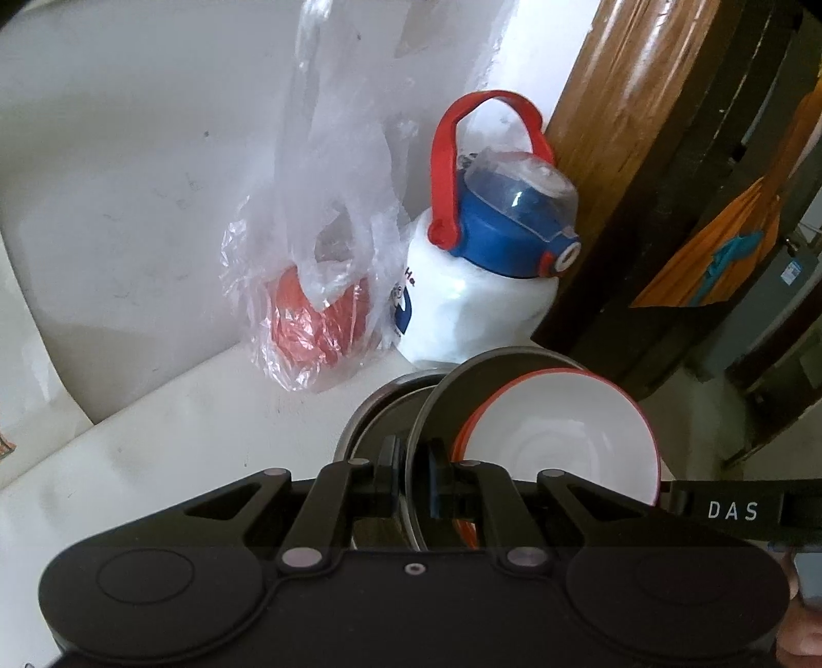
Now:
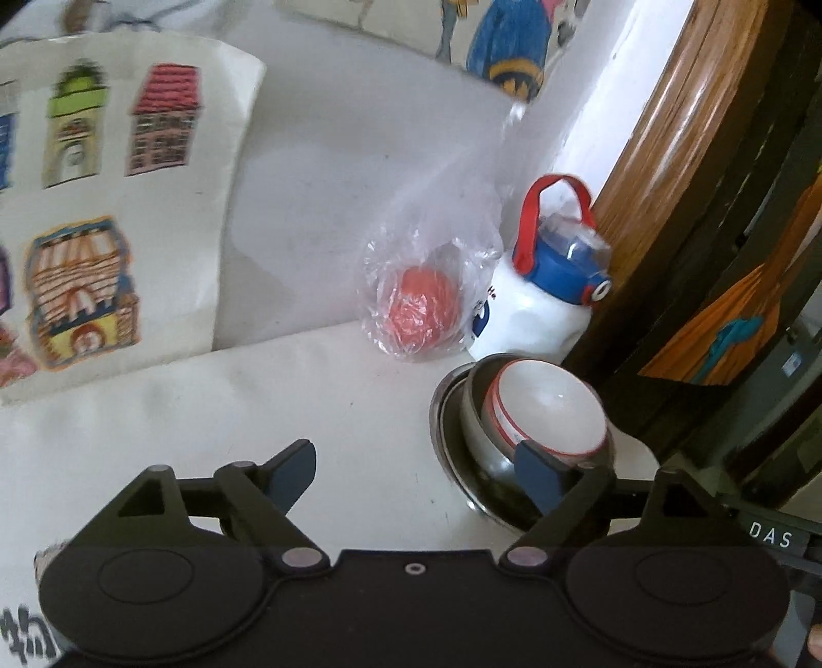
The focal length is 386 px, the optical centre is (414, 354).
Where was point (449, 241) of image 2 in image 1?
[331, 220]
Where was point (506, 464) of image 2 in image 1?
hidden
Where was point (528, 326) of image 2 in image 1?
[467, 317]
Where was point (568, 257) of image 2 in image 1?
[511, 216]
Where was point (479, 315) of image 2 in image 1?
[400, 305]
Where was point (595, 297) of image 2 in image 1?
[559, 266]
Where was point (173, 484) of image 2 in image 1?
on the gripper
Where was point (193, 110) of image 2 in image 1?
out of view
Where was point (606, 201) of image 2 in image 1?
[566, 117]
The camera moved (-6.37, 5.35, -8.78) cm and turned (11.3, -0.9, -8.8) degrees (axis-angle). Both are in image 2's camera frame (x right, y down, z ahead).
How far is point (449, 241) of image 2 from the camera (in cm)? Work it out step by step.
Same point in image 1: (331, 220)
Lens distortion: too large to triangulate
Depth by eye: about 31.7 cm
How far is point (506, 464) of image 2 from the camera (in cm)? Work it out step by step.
Same point in image 1: hidden, so can't triangulate
Depth by eye: about 22.7 cm
